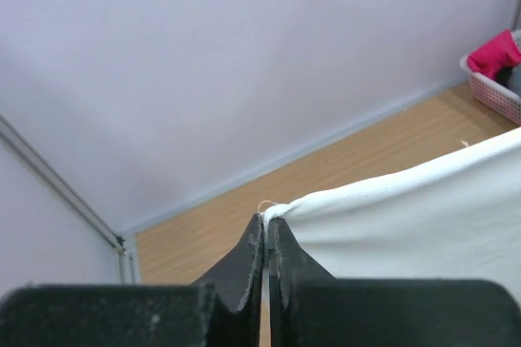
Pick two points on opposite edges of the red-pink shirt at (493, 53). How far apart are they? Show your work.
Physical size: about 7.2 cm
Edges: (485, 42), (503, 67)
Apparent size = sqrt((503 - 485)^2 + (67 - 42)^2) = 31 px
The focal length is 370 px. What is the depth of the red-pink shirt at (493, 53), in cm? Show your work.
Depth = focal length * physical size / apparent size = 370 * 7.2 / 31 = 85.9 cm
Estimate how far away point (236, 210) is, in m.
0.89
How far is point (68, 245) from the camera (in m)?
0.74
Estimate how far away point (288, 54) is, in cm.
80.2
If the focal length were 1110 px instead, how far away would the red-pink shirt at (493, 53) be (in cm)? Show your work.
Depth = focal length * physical size / apparent size = 1110 * 7.2 / 31 = 257.8 cm
